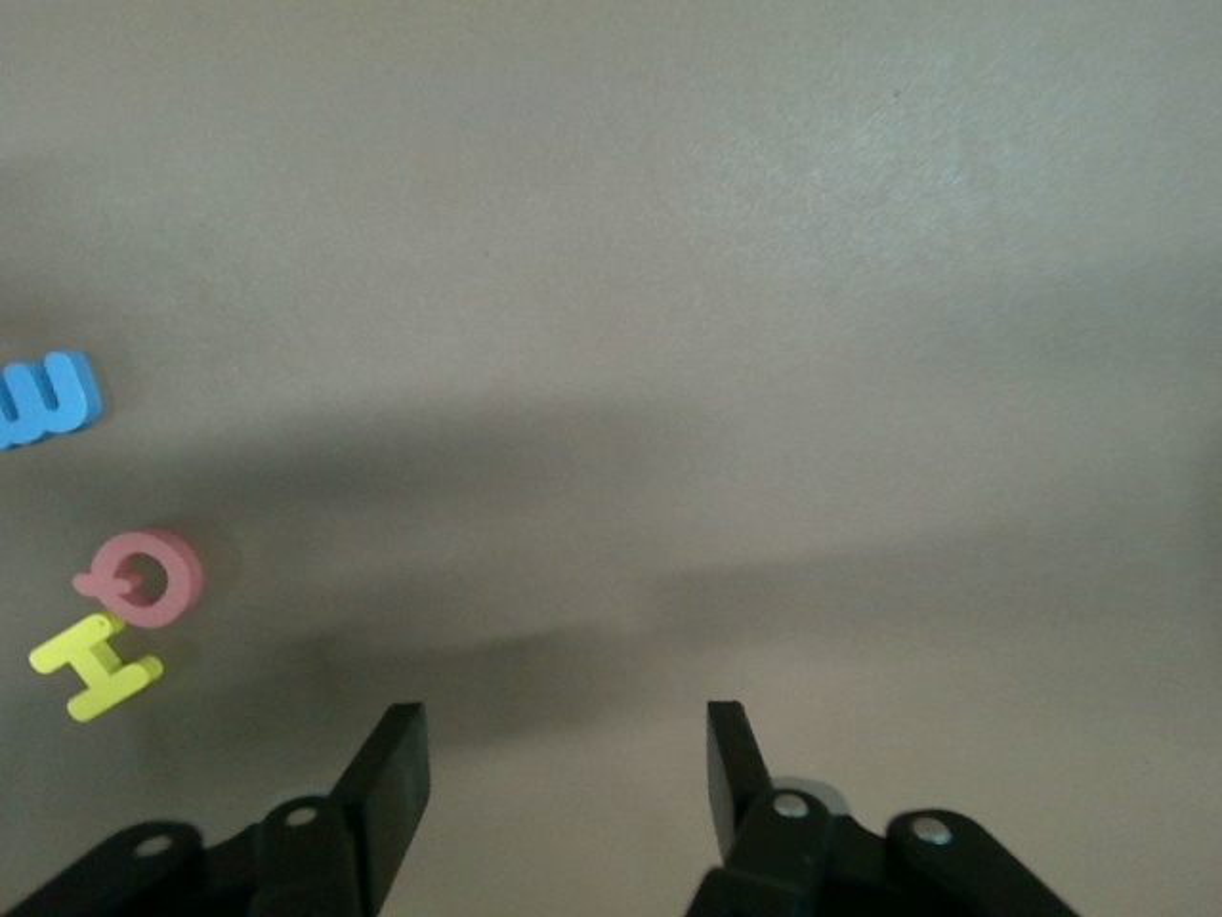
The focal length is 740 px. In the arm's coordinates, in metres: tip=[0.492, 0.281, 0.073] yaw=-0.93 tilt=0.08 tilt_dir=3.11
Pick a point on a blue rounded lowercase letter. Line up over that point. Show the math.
Blue rounded lowercase letter: pixel (42, 398)
Going straight down, the gripper lands at: (591, 599)
Error right in the image ≈ -0.169 m
Error up in the image ≈ 0.069 m
Image right, in the arm's axes = (cos(yaw), sin(yaw)) = (cos(-0.93), sin(-0.93)) = (0.598, -0.802)
Image up, in the arm's axes = (-sin(yaw), cos(yaw)) = (0.802, 0.598)
Move = error right * image right + error up * image up = -0.169 * (0.598, -0.802) + 0.069 * (0.802, 0.598) = (-0.046, 0.177) m
Target = tip + move = (0.492, 0.281) + (-0.046, 0.177) = (0.446, 0.458) m
Length of the move = sqrt((-0.046)^2 + 0.177^2) = 0.183 m
Lined up already (within 0.02 m)? 0.183 >= 0.02, so no
